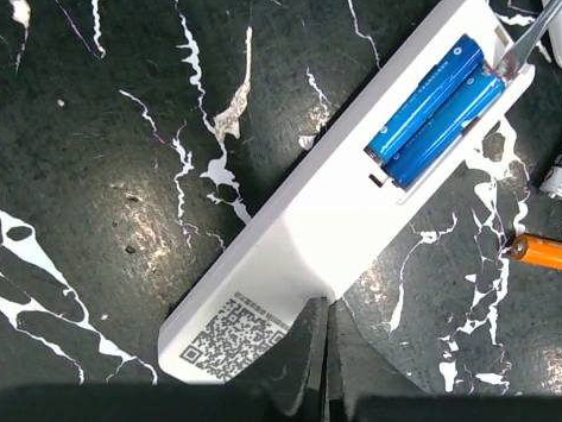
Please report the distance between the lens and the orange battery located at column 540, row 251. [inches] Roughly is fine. 7 in.
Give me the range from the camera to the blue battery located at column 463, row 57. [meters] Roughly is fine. 0.14 m.
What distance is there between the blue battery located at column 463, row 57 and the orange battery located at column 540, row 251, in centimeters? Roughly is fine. 8 cm.
